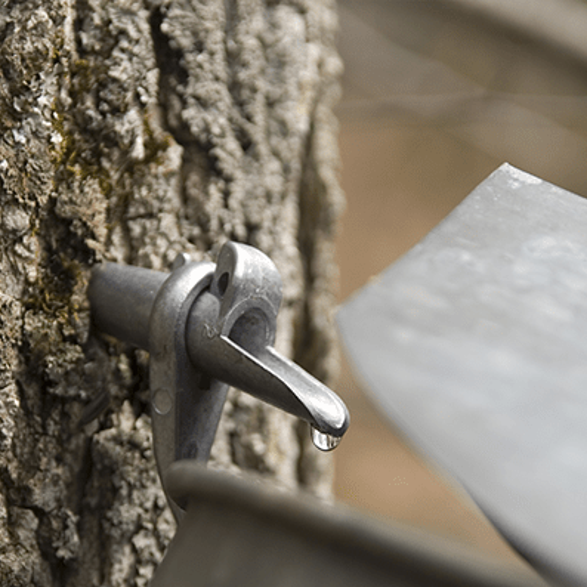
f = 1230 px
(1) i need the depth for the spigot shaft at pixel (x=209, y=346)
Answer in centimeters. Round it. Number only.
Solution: 25
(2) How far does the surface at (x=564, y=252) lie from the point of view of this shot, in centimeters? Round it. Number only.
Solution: 20
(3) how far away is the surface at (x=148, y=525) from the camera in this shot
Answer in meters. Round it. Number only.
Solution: 0.30
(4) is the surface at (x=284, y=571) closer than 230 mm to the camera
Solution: yes
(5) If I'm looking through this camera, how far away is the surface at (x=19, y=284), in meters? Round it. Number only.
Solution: 0.28
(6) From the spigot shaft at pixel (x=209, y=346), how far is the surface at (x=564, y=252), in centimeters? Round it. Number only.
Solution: 8
